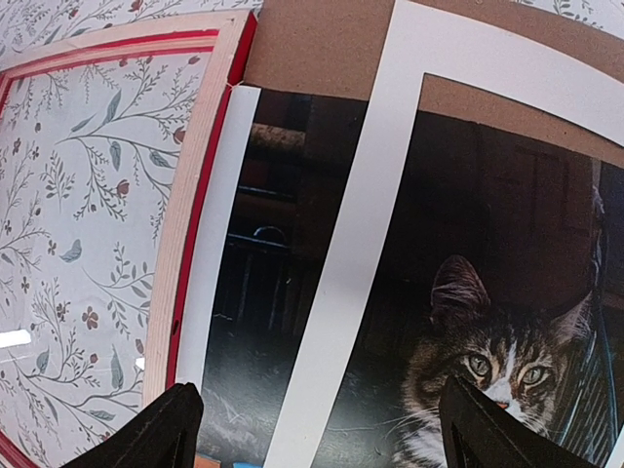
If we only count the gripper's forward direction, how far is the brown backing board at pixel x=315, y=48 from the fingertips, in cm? 13.9
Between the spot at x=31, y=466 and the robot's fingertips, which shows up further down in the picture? The spot at x=31, y=466
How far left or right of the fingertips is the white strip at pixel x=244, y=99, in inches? left: 1.6
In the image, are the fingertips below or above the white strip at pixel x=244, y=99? Below
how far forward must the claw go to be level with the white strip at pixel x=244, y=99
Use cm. 12.5
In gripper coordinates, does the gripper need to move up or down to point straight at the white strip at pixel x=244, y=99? up
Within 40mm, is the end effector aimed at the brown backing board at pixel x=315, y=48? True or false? False
